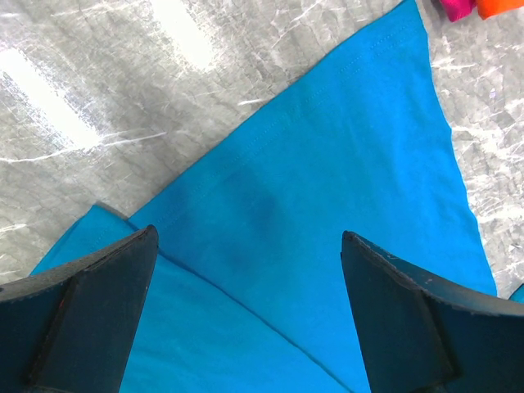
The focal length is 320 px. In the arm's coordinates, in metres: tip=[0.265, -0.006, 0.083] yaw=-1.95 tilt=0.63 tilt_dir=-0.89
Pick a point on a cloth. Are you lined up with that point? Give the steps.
Cloth: at (246, 313)
Where the gripper would land if it went straight down: (215, 189)
Offset right in the picture ≈ 0.021 m
Offset up in the picture ≈ -0.108 m
Picture right, in the arm's axes = (cos(yaw), sin(yaw)) = (cos(-1.95), sin(-1.95)) = (-0.370, -0.929)
Picture up, in the arm's axes = (-sin(yaw), cos(yaw)) = (0.929, -0.370)
Move = offset right × picture right + offset up × picture up = 0.021 × (-0.370, -0.929) + (-0.108) × (0.929, -0.370) = (-0.108, 0.020) m
Target = tip + move = (0.265, -0.006) + (-0.108, 0.020) = (0.157, 0.014) m
Distance to move = √((-0.108)² + 0.020²) = 0.110 m
Lined up (within 0.02 m)? 0.110 ≥ 0.02, so no
